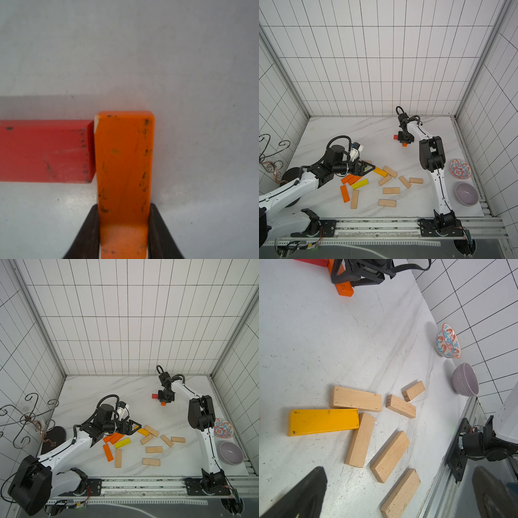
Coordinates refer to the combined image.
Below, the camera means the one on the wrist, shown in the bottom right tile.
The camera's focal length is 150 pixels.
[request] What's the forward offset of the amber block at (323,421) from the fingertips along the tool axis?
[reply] 101mm
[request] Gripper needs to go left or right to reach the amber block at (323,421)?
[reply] left
